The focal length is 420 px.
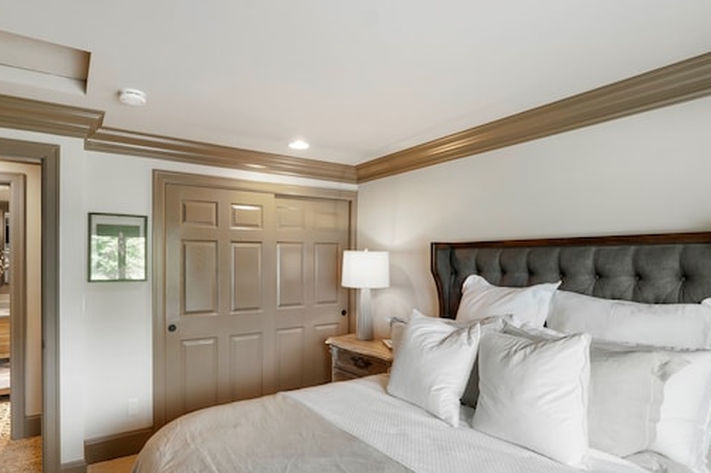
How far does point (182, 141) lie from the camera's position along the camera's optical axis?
9.71 ft

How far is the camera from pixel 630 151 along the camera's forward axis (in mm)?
2203

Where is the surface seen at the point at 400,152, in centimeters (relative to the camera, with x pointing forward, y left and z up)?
(335, -34, 65)

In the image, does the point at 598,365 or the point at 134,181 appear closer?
the point at 598,365

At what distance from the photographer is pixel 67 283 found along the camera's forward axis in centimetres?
233

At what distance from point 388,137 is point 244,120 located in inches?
39.6

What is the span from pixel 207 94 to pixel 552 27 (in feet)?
5.27

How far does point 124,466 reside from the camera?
261 cm

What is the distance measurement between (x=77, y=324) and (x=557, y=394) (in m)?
2.54

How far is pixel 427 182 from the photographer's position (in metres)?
3.25

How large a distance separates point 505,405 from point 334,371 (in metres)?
1.90

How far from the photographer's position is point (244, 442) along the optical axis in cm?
151

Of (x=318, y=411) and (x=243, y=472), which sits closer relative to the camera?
(x=243, y=472)

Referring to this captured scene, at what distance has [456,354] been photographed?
186 cm

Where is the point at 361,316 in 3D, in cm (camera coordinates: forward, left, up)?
(331, -3, -64)

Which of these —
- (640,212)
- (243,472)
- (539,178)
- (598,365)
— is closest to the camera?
(243,472)

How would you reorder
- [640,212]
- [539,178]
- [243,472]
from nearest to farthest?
[243,472]
[640,212]
[539,178]

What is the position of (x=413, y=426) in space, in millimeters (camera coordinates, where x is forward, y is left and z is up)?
(1692, -232, -780)

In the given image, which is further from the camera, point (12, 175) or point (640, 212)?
point (12, 175)

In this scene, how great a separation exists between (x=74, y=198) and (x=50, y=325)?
0.77 m

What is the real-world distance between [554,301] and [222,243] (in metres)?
2.33

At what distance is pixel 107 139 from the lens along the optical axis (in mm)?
2698

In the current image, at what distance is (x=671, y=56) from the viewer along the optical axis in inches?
75.3
